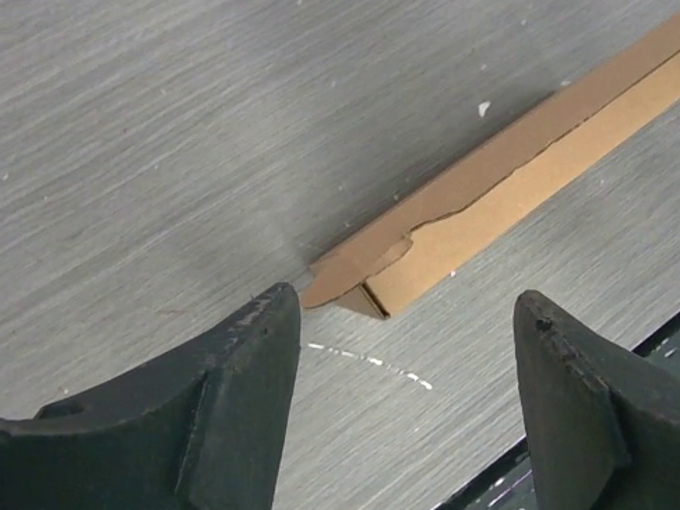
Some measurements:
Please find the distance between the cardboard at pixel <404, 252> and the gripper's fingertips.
3.2 inches
